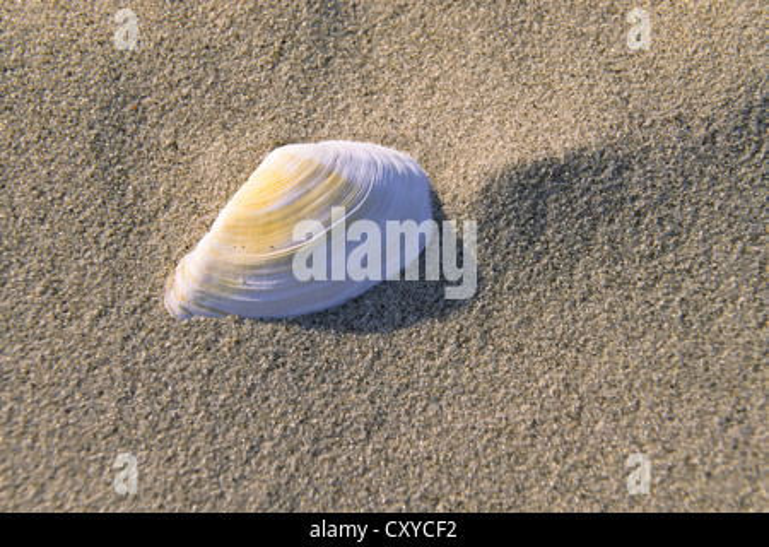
Prompt: Say the depth of the seashell @ <294, 209>. [meters]
Response: It's roughly 0.207 metres from the lens.

Prompt: Need the seashell @ <294, 209>'s length. [meters]
Response: Roughly 0.063 metres at its longest.

